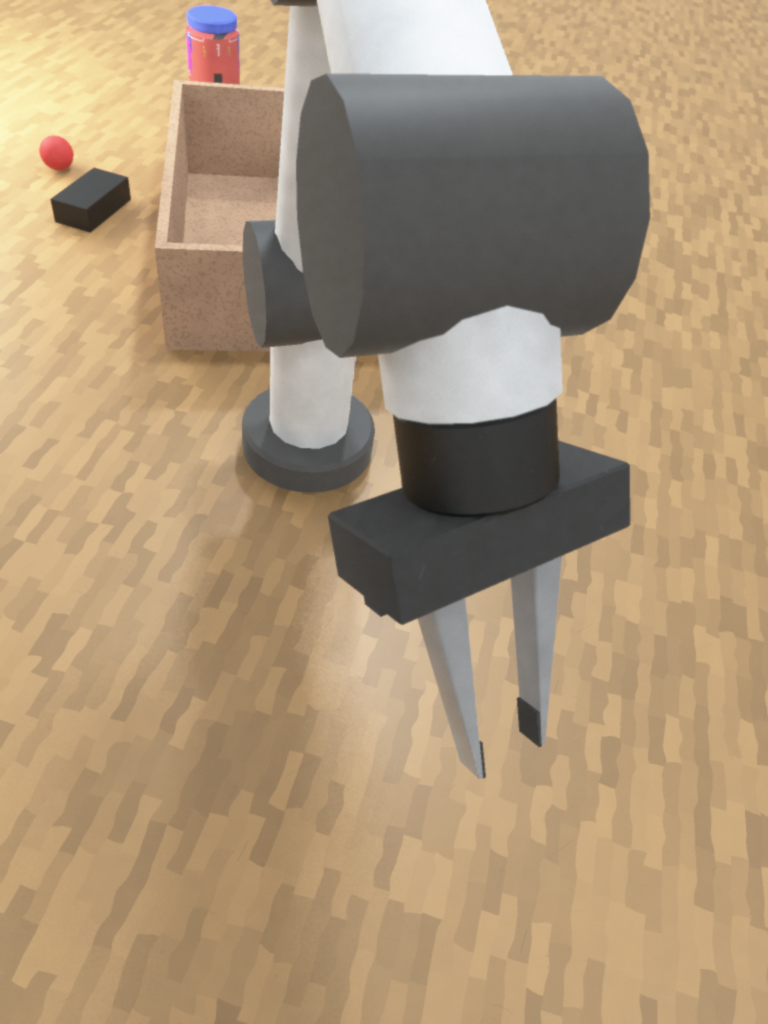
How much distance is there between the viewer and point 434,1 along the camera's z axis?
0.304 meters

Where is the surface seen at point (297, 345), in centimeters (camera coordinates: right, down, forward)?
(-7.0, -13.5, 63.6)

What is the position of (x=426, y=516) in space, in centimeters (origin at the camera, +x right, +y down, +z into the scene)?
(1.8, 0.2, 32.4)

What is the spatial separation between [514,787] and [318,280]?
15.95 inches

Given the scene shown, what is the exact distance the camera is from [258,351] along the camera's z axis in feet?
2.813

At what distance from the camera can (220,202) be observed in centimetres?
105.0

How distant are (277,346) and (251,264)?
65 millimetres

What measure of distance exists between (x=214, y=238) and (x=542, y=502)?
79.5 centimetres

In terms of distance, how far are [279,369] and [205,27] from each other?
2.270 feet

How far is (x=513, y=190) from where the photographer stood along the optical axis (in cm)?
25.6

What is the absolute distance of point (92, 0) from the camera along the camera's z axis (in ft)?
4.886

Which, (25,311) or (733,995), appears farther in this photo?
(25,311)

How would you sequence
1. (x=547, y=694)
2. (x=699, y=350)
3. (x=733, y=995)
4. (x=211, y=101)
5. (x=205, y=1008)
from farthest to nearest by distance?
(x=211, y=101)
(x=699, y=350)
(x=733, y=995)
(x=205, y=1008)
(x=547, y=694)

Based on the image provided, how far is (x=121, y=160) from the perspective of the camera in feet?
3.606

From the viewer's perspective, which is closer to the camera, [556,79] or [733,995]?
[556,79]

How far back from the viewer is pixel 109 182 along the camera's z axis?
994mm

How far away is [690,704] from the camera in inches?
24.76
